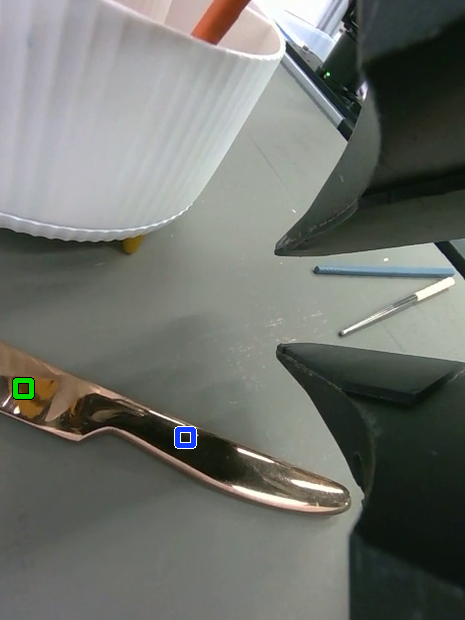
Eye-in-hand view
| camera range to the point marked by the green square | 117 mm |
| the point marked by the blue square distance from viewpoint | 133 mm |
